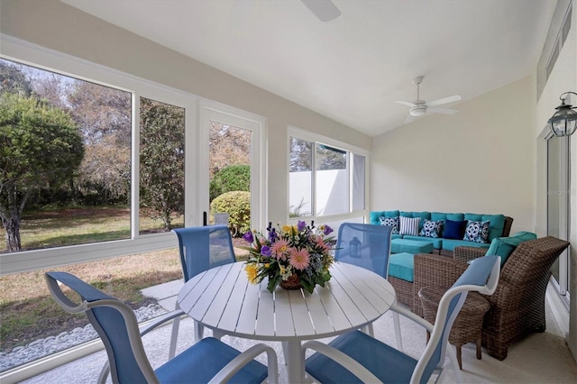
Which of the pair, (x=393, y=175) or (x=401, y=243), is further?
(x=393, y=175)

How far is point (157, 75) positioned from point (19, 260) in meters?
1.75

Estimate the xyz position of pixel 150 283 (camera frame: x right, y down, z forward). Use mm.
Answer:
(-1314, 869, 2617)

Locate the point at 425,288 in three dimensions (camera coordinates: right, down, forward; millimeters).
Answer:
(1173, 819, 2352)

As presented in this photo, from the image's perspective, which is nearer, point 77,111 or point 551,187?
point 77,111

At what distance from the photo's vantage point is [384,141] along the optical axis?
639cm

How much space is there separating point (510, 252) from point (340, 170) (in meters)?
3.60

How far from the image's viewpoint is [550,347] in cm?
223

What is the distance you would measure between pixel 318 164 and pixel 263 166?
1584 millimetres

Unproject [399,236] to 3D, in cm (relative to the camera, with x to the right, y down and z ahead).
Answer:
(210, 84, 521)

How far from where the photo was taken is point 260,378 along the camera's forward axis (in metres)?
1.19

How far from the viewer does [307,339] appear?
3.41 feet

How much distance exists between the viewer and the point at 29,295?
193 centimetres

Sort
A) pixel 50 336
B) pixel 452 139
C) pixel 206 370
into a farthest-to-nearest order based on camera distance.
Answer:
pixel 452 139 → pixel 50 336 → pixel 206 370

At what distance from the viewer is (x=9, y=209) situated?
5.98 feet

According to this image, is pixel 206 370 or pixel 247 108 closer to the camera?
pixel 206 370

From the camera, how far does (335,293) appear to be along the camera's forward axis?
1439 mm

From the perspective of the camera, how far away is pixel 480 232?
14.9 feet

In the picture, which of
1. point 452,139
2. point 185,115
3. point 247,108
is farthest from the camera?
point 452,139

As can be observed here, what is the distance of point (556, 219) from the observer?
345 centimetres

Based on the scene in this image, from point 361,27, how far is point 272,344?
2945 millimetres

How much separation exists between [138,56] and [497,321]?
3556mm

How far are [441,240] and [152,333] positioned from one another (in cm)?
450
